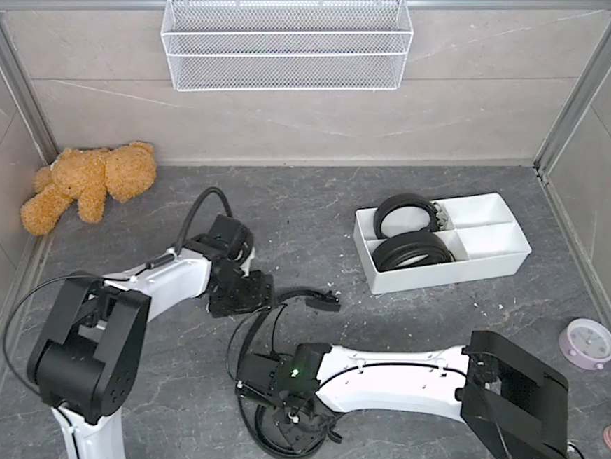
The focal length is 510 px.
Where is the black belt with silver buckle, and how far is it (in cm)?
(398, 201), 103.0 cm
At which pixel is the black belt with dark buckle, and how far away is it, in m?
(400, 249), 0.939 m
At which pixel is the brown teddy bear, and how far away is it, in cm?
(85, 176), 107.8 cm
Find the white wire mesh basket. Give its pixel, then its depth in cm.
(204, 51), 95.6 cm
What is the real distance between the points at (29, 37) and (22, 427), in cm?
72.4
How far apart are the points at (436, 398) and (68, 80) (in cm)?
95.9
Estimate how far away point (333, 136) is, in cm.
121.4
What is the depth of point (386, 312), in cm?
98.8
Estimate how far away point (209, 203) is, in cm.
116.4
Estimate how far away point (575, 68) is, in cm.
107.0
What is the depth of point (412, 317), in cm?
98.1
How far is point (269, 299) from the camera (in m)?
0.88
